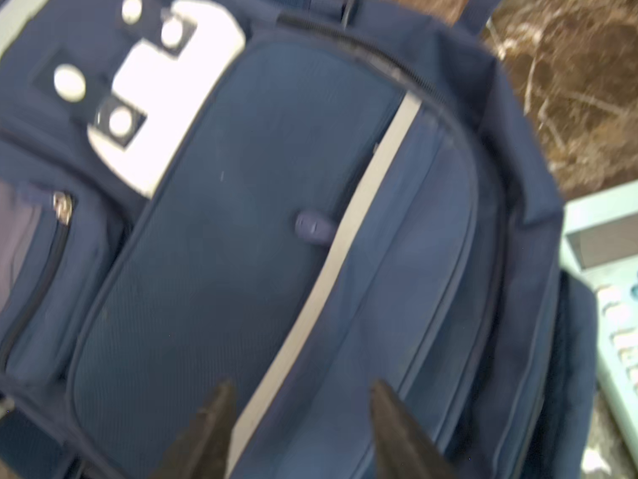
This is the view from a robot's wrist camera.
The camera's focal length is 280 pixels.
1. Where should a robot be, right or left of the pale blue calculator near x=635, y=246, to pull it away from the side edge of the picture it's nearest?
left
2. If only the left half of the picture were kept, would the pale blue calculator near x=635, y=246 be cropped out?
yes
